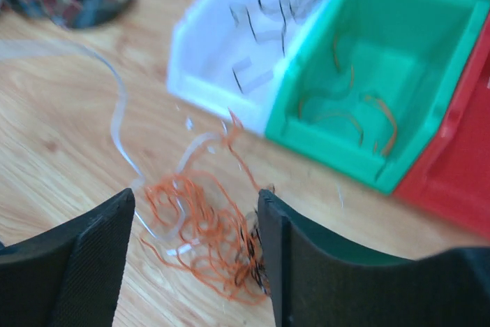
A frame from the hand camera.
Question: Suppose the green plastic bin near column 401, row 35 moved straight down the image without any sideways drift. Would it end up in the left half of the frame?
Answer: no

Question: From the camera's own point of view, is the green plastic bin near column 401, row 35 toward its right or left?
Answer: right

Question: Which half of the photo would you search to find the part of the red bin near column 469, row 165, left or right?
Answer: right

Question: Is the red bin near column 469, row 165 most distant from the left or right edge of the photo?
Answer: left

